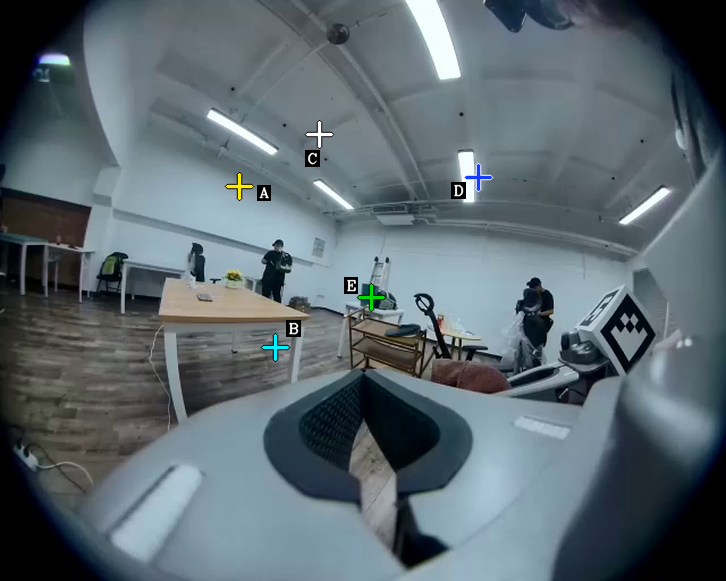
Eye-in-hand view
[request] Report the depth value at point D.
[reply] 2.60 m
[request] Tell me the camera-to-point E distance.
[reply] 2.05 m
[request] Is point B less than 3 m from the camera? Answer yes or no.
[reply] yes
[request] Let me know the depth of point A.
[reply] 2.83 m
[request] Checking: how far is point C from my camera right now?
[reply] 2.30 m
